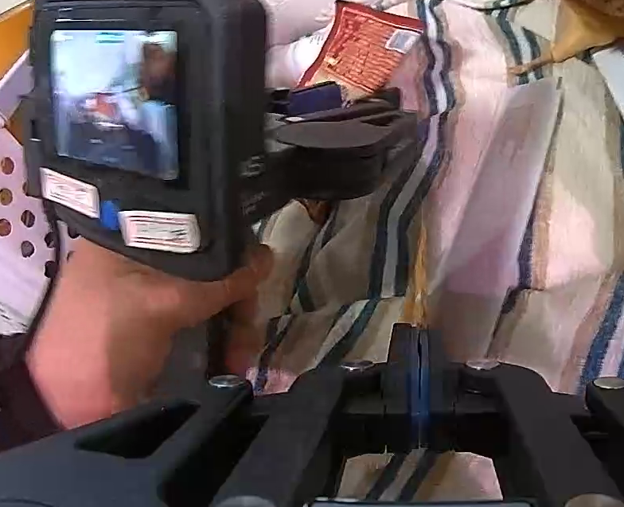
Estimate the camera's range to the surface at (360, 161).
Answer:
About 20.1 centimeters
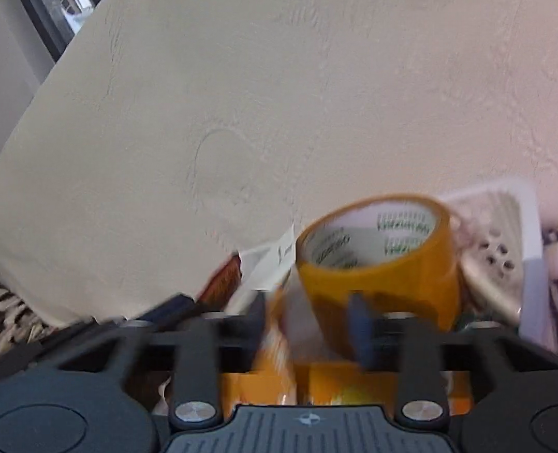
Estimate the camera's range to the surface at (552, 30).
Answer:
About 21.5 centimeters
